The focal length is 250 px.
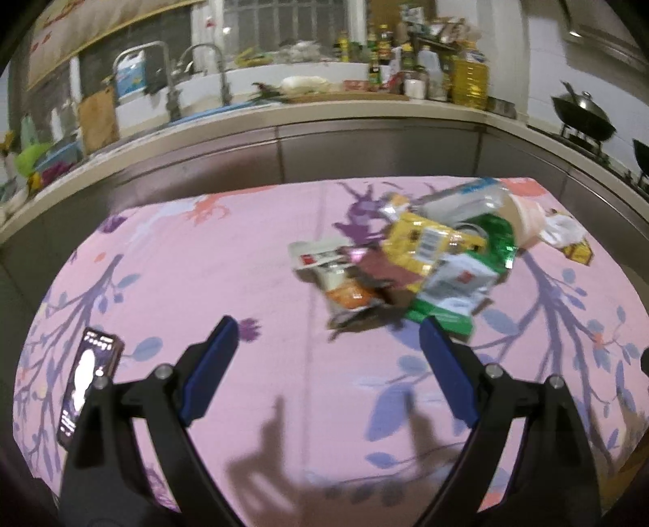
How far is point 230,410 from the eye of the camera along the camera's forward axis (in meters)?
0.15

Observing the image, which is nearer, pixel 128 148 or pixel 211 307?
pixel 211 307

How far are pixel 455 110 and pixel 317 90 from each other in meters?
0.49

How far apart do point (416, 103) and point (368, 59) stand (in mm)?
558

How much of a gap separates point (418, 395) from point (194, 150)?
590 mm

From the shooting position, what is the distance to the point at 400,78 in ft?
2.79

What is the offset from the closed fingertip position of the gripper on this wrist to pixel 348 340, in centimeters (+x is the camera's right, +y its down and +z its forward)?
(1.7, 3.6, 7.0)

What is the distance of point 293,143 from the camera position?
553 millimetres

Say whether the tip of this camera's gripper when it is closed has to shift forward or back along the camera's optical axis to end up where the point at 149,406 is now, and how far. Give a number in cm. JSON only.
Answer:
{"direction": "back", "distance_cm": 7.9}

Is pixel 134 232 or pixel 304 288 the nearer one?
pixel 304 288

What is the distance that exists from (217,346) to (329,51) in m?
1.26

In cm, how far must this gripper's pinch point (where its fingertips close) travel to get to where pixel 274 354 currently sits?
9.0

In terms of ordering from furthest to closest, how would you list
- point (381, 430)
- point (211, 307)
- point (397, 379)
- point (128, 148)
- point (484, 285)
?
point (128, 148) > point (211, 307) > point (484, 285) > point (397, 379) > point (381, 430)

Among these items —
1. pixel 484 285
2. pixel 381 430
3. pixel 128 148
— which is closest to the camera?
pixel 381 430

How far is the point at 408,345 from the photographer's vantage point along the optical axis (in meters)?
0.19

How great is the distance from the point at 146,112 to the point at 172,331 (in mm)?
1001

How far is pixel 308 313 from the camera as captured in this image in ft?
0.73

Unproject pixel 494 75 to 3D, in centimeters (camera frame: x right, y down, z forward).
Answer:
(87.6, -95.9, 83.0)

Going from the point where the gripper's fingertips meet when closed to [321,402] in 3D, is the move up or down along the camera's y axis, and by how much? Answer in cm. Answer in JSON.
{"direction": "down", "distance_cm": 7.3}

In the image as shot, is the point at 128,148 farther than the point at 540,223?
Yes

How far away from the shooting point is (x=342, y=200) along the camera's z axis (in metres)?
0.38

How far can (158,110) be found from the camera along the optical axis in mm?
704

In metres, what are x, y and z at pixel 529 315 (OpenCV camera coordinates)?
(0.213, 0.063, 0.196)

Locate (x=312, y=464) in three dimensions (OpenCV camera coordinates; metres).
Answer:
(-0.011, 0.142, 0.127)

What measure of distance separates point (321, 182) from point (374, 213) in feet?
0.46

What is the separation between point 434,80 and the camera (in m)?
0.82

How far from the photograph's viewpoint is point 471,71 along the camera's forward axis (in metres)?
0.73
